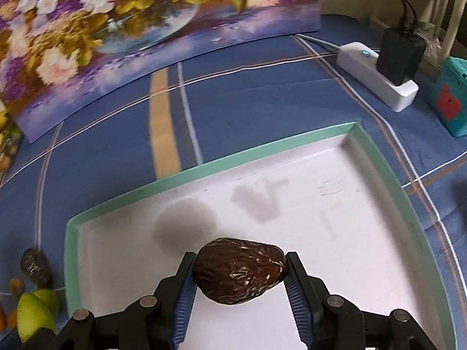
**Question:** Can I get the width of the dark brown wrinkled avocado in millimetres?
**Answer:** ~42 mm

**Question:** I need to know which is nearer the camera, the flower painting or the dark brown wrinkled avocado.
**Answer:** the dark brown wrinkled avocado

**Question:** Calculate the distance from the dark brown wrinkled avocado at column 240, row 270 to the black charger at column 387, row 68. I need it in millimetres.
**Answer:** ~275 mm

